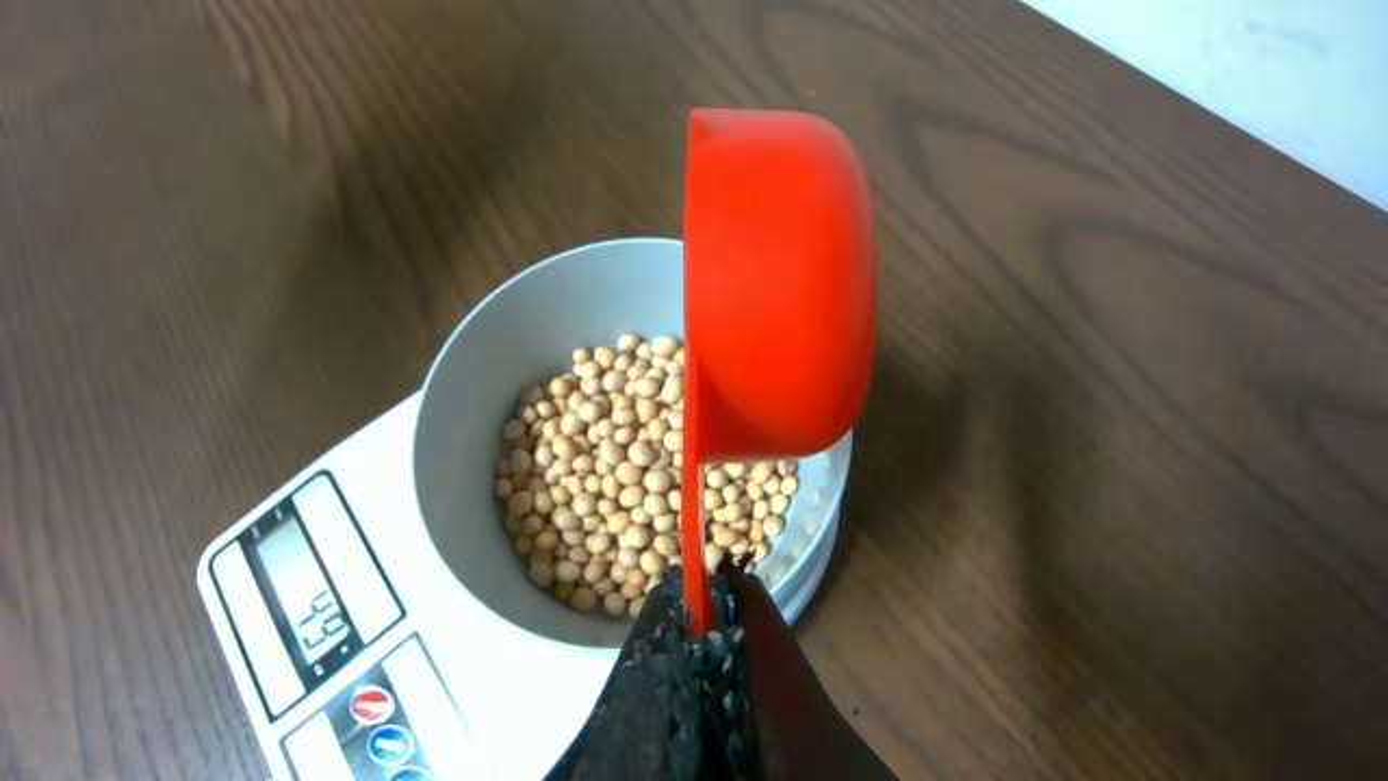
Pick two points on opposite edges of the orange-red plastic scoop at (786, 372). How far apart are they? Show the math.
True size: about 2.7 cm
Edge pixels: (687, 371), (869, 373)
Size in pixels = sqrt((869 - 687)^2 + (373 - 371)^2) = 182 px
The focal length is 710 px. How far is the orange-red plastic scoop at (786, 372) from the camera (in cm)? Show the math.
Distance = focal length * true size / size in pixels = 710 * 2.7 / 182 = 10.5 cm
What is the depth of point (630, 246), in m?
0.22
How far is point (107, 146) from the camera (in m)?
0.39
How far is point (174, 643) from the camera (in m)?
0.26
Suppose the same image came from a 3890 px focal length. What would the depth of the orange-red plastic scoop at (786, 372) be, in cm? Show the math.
Distance = focal length * true size / size in pixels = 3890 * 2.7 / 182 = 57.7 cm
